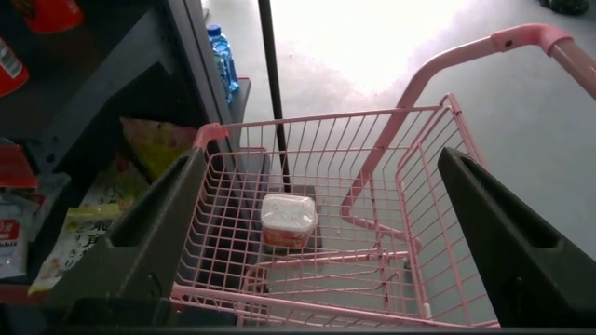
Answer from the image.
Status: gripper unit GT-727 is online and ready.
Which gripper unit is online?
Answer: The gripper unit online is GT-727.
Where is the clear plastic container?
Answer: The clear plastic container is in the pink wire cart.
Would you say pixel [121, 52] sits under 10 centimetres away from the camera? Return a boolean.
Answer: False
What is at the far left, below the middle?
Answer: Snack packets on a shelf
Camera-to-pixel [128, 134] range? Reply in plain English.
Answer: Pixel [128, 134] lies at roughly 62.9 centimetres from the camera.
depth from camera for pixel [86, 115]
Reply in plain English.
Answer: In this image, the depth of pixel [86, 115] is roughly 31.6 centimetres.
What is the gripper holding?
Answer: Nothing
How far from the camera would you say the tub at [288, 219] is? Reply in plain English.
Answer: As far as I can tell, the tub at [288, 219] is 48.4 centimetres from the camera.
